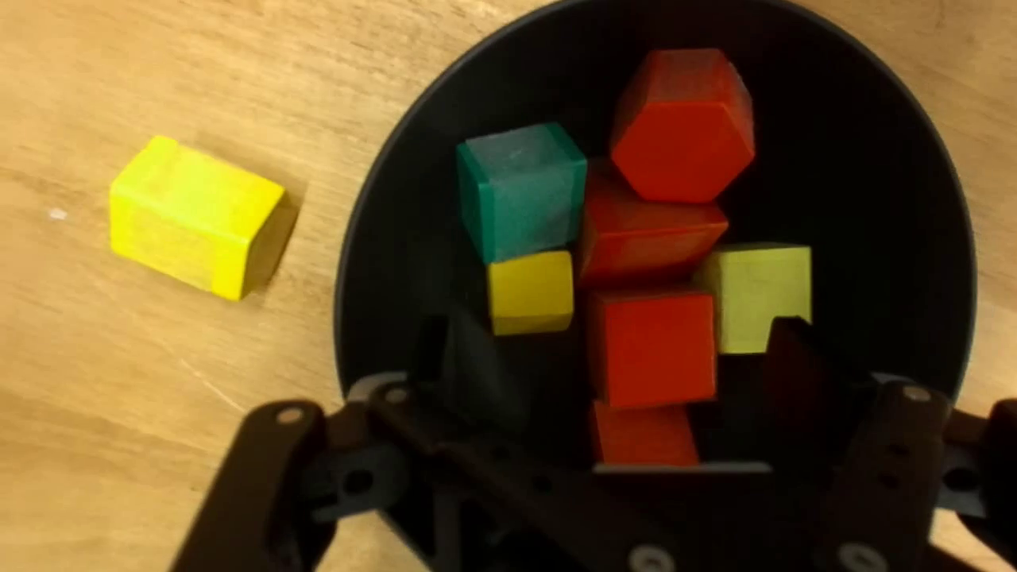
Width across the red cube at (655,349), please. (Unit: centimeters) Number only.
4.1

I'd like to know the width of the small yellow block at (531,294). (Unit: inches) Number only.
1.1

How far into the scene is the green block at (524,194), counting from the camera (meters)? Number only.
0.171

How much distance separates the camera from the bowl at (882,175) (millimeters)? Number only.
175

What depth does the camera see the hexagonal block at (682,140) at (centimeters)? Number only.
16.2

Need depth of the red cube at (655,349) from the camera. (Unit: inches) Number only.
7.1

